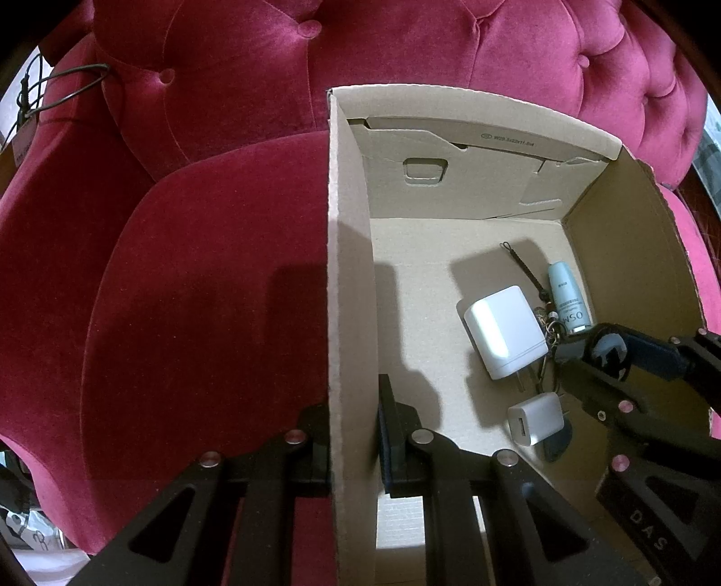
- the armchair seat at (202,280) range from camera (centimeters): 21
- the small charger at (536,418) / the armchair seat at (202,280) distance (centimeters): 27
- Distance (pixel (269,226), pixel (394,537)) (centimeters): 26
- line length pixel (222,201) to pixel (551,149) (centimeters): 30
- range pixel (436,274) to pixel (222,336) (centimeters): 17
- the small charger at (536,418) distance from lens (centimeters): 13
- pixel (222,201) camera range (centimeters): 25
